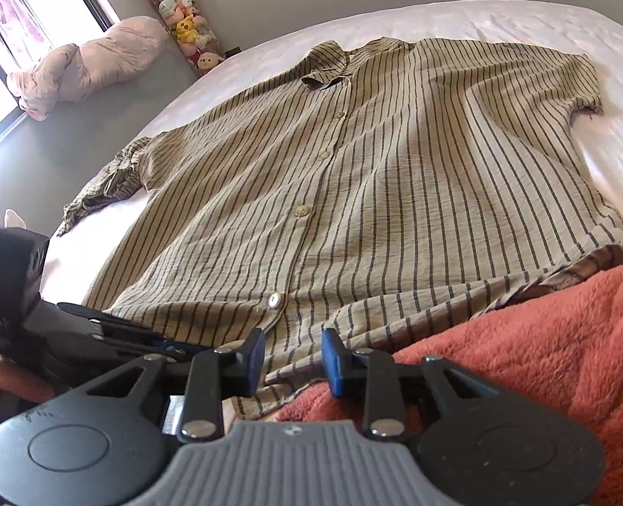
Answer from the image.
Query: What distance is the spot at pixel (515, 94) from the camera at? Give it in cm.
Result: Roughly 32.7 cm
Query: does the spot at pixel (40, 214) sit closer to the lens than the spot at pixel (356, 220) does
(yes/no)
Result: No
Query: Find the distance between the spot at pixel (505, 43) and the camera. Give it in cm.
Result: Roughly 42.3 cm
Query: Measure the straight-line distance from the spot at pixel (40, 214) to the spot at pixel (202, 397). Give it in cm.
Result: Roughly 182.0 cm
Query: How far is the spot at pixel (86, 122) from me, looking through this camera? Give it in cm.
Result: Roughly 138.3 cm
Query: How far does the spot at pixel (183, 16) lie from the point of view of this shot? Give it in cm.
Result: Roughly 164.1 cm
Query: So how far away from us is the spot at pixel (202, 397) in this picture? Give it in cm.
Result: Roughly 7.1 cm
